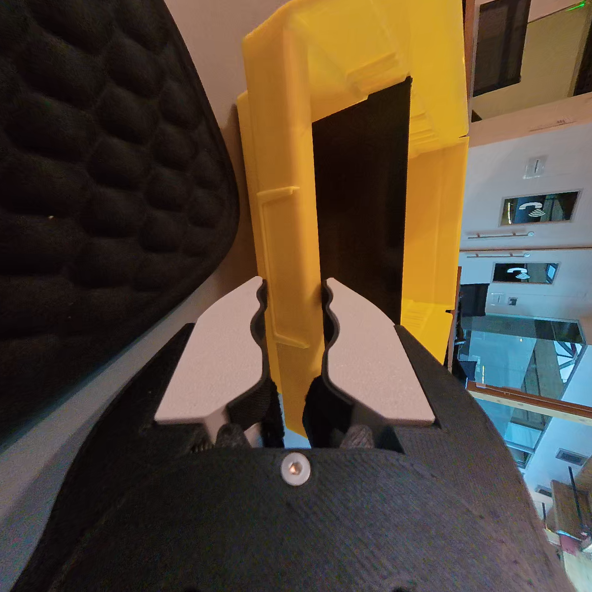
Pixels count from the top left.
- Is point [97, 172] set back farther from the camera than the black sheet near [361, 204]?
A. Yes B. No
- B
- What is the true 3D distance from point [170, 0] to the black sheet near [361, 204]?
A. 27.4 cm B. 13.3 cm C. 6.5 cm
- B
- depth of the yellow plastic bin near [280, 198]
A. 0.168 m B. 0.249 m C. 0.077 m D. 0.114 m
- D
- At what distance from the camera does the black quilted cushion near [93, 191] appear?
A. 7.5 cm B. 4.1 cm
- A
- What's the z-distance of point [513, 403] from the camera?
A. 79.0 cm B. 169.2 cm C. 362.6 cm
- C
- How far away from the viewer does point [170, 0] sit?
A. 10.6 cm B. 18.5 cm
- A
